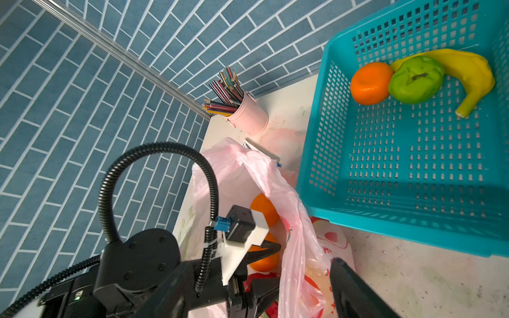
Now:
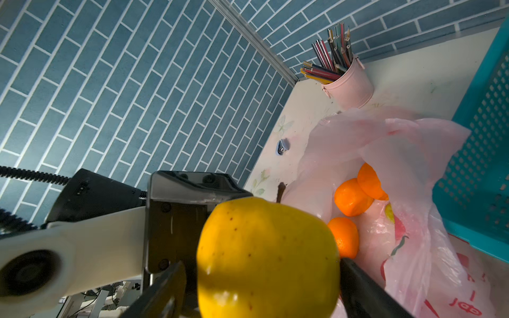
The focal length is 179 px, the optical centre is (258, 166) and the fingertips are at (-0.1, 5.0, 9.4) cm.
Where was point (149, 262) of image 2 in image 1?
out of view
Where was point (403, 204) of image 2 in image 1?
[281, 203]
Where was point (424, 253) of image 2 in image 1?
[300, 239]
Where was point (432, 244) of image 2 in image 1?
[303, 230]
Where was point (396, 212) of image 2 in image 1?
[279, 212]
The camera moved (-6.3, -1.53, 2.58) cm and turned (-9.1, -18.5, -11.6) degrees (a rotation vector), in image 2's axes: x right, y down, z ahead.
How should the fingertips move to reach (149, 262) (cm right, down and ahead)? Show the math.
Same point in image 1: out of view, so can't triangulate
Estimated depth ≈ 12.3 cm
Right of the camera ≈ -7.6 cm
Down from the camera ≈ 6.1 cm
From the fingertips = (right, down, depth) − fingertips = (-7.6, 6.1, 12.3) − (-0.1, 5.0, 9.4) = (-7.5, 1.1, 2.9) cm
Would the fingertips close on that exact spot? no
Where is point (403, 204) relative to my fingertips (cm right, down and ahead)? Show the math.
Same point in image 1: (281, 203)
Lens distortion: small
Corrected for the turn = (281, 203) rotated by (9.1, 18.5, 11.6) degrees = (337, 186)
Shift in x = 337 − 403 = -66 px
Pixels from centre = 337 − 258 = 79 px
Depth = (focal length × move right − pixels from centre × move ahead) / shift = (179 × (-6.3) − 79 × 2.58) / (-66) = (-1127.7 − 203.82) / (-66) = -1331.52 / (-66) = 20.2 cm
Right of the camera ≈ 16.3 cm
Down from the camera ≈ 3.9 cm
From the fingertips = (right, down, depth) − fingertips = (16.3, 3.9, 20.2) − (-0.1, 5.0, 9.4) = (16.4, -1.1, 10.8) cm
Would the fingertips close on that exact spot? no
